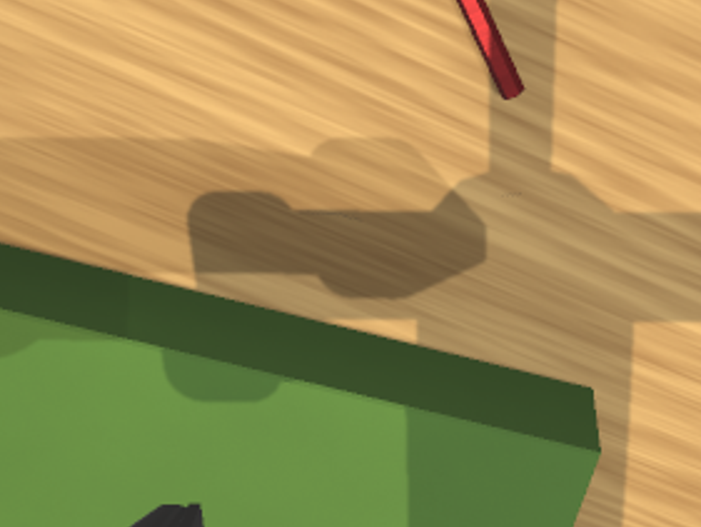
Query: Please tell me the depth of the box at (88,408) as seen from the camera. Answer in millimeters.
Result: About 241mm
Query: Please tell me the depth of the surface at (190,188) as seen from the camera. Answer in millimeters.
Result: About 245mm
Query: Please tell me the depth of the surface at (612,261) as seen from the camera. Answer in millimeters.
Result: About 235mm
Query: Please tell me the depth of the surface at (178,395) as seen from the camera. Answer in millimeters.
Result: About 236mm
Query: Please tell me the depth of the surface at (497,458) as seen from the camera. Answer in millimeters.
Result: About 230mm
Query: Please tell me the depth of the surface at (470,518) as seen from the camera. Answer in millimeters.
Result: About 238mm
